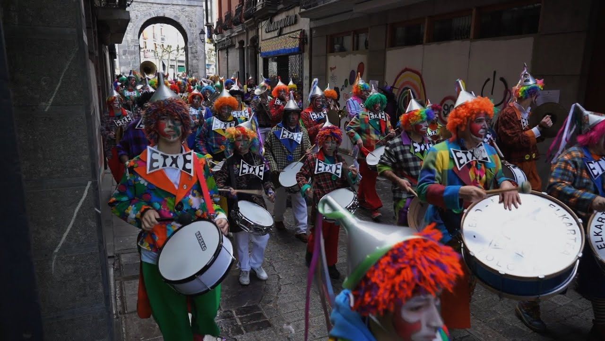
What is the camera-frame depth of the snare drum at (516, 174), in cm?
496.5
